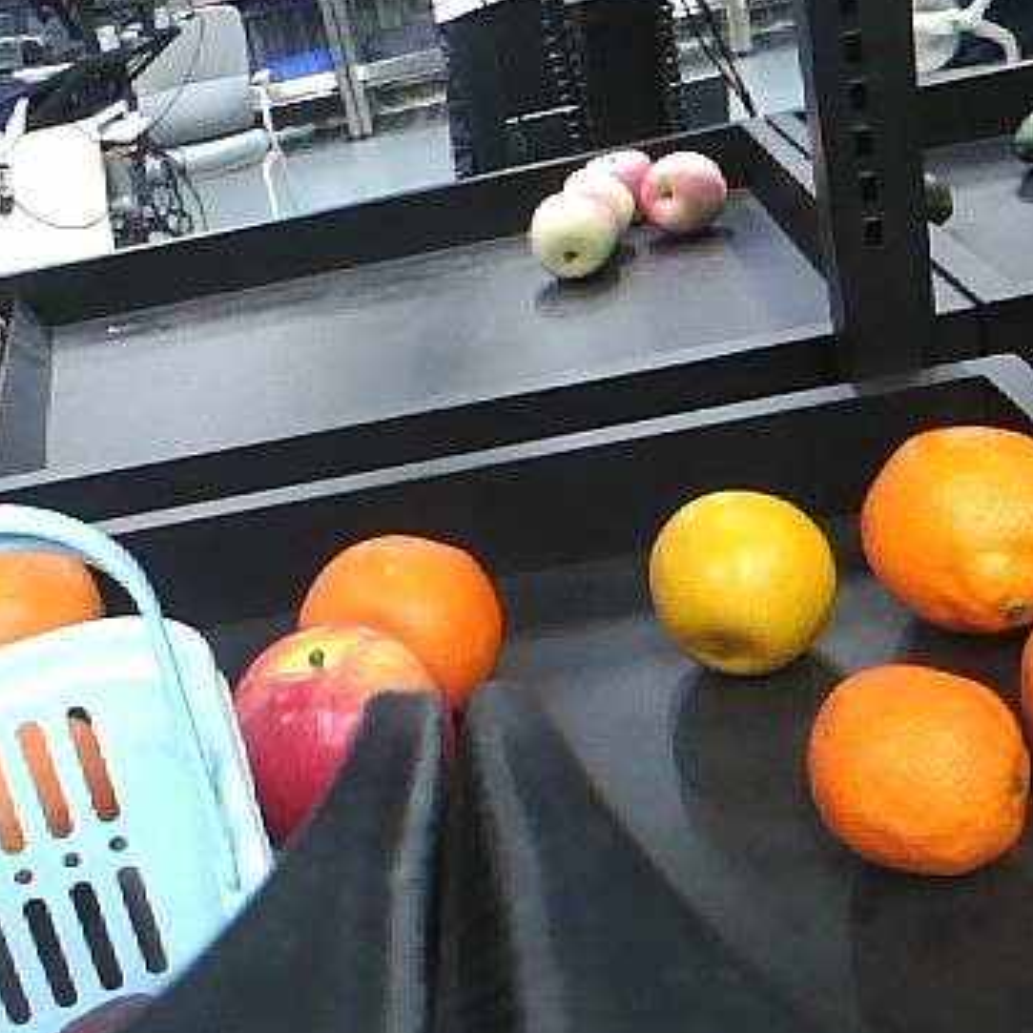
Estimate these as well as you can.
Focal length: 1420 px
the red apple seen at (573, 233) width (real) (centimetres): 8.0
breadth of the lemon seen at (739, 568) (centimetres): 8.1
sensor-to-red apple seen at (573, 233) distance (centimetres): 130.7
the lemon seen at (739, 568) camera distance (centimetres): 62.0
